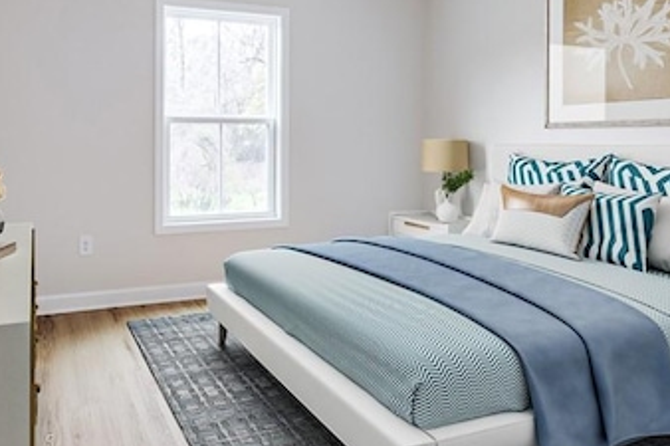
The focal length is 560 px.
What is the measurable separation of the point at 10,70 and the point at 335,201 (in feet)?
8.63

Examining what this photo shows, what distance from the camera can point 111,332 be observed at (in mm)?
3276

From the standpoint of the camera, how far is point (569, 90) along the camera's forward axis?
3.81 meters

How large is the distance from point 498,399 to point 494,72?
9.96 ft

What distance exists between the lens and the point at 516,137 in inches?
167

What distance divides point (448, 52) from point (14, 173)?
11.3 ft

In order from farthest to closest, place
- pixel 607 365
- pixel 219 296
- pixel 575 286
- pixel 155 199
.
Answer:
pixel 155 199
pixel 219 296
pixel 575 286
pixel 607 365

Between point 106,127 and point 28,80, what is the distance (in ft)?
1.92

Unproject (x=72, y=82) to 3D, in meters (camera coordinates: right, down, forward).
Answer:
(-1.75, -0.93, 3.41)

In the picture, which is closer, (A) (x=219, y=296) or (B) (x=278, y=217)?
(A) (x=219, y=296)

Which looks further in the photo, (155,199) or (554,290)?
(155,199)

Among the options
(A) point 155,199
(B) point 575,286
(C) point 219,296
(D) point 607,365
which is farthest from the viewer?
(A) point 155,199

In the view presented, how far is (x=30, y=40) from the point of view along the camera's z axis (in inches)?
127

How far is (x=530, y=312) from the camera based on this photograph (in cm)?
216

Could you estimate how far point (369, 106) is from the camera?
4.73 m

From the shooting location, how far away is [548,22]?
3875mm

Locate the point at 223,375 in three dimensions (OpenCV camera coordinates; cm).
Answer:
(-56, 73, 277)

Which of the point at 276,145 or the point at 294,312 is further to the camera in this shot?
the point at 276,145

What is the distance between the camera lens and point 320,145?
4.51 meters

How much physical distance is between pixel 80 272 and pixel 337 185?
2113mm

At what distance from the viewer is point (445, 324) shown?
202 centimetres

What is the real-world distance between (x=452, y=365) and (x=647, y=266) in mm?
1568

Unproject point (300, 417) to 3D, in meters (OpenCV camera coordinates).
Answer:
(-0.17, 0.79, 2.44)
